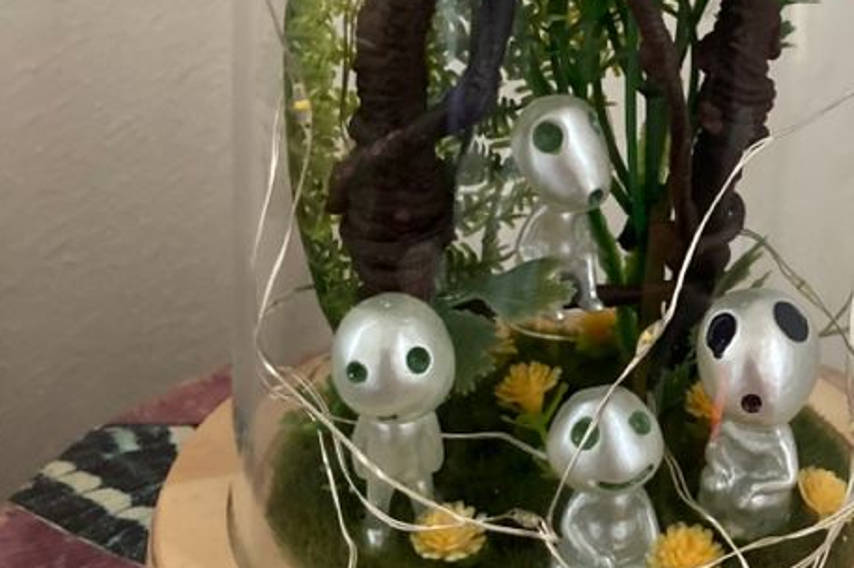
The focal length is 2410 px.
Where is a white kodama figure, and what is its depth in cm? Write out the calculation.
Pixel: (393, 397)
Opposite edges: (382, 548), (393, 292)
Apparent size = √((393 − 382)² + (548 − 292)²) = 256 px
Actual size ≈ 3.7 cm
Depth = focal length × actual size / apparent size = 2410 × 3.7 / 256 = 34.8 cm
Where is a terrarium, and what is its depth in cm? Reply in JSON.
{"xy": [600, 118], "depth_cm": 36.2}
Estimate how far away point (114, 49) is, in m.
0.456
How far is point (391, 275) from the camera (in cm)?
35.7
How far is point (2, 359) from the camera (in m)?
0.467
